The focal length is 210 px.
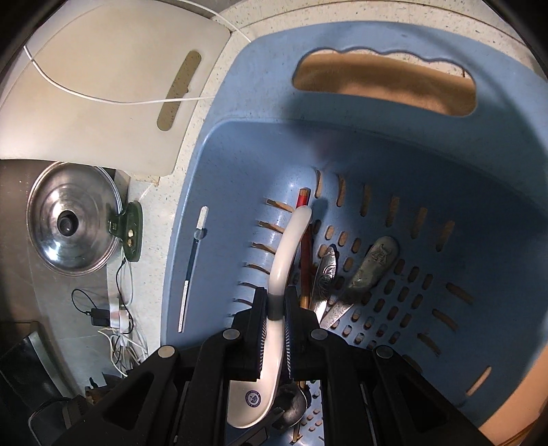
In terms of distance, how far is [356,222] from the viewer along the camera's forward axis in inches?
4.84

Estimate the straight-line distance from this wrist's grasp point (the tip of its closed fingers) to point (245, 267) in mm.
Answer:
40

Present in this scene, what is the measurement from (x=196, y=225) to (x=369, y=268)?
106 mm

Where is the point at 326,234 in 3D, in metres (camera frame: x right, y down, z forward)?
(0.034, -0.002, 0.135)

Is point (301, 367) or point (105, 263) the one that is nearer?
point (301, 367)

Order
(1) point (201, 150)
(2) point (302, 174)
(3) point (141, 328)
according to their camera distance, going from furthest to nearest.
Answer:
1. (3) point (141, 328)
2. (2) point (302, 174)
3. (1) point (201, 150)

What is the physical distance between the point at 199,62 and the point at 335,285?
0.345m

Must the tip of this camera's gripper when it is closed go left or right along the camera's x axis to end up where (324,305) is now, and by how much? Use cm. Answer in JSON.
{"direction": "right", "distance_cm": 3.2}

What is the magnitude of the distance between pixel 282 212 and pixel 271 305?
6.5 cm

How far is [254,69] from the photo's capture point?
8.5cm

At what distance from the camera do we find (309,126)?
69 millimetres

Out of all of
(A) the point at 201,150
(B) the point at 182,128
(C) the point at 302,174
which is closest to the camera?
(A) the point at 201,150

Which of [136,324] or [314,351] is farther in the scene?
[136,324]

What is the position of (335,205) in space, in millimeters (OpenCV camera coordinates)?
(39, -20, 130)

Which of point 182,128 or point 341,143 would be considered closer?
point 341,143

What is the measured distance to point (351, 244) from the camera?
0.411 feet

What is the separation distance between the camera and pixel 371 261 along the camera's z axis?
4.48 inches

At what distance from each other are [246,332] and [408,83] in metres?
0.183

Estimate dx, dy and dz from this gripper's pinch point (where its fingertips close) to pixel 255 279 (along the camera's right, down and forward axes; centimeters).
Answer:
(-1.6, -0.4, 2.9)

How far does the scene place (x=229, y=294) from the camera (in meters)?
0.161

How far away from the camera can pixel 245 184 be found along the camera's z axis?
13.1 centimetres

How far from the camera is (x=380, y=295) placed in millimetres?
114

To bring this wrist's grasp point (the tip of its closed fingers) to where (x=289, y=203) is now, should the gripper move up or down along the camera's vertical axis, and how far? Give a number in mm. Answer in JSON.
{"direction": "up", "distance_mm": 59}

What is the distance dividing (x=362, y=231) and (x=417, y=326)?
70 mm

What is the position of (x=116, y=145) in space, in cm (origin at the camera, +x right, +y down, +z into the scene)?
(-21.1, -12.1, 20.4)

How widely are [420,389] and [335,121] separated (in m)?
0.093

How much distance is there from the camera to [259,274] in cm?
15.6
